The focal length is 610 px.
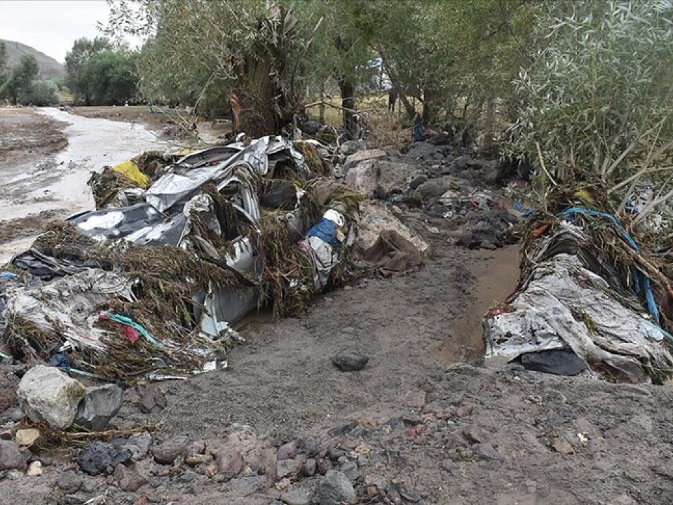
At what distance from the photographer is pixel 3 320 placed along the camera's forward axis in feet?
16.6

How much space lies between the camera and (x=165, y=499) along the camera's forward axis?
3253 millimetres

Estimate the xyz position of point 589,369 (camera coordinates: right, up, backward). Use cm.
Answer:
(193, -90, -481)

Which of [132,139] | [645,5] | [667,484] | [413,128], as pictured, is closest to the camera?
[667,484]

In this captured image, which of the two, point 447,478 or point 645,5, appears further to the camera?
point 645,5

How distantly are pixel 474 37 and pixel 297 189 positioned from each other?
7522 mm

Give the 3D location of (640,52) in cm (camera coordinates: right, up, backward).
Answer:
(299, 198, -624)

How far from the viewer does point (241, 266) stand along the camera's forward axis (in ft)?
20.8

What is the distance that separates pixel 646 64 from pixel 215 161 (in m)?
4.69

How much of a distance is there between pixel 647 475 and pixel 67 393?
340 cm

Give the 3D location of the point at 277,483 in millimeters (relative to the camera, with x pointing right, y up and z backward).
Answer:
(-327, -1283, -3362)

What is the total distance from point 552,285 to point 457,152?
38.7ft

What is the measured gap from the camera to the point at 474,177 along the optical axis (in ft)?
44.4

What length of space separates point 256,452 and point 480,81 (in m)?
11.2

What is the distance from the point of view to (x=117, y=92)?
179 feet

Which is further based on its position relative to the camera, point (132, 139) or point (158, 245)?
point (132, 139)

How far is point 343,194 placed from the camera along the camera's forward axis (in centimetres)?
764

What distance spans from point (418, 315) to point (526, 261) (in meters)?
1.24

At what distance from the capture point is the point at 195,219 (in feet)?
19.9

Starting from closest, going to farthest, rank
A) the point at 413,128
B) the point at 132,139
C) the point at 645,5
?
the point at 645,5 < the point at 413,128 < the point at 132,139

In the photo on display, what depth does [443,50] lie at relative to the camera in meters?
15.4

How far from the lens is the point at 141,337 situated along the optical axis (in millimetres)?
5030
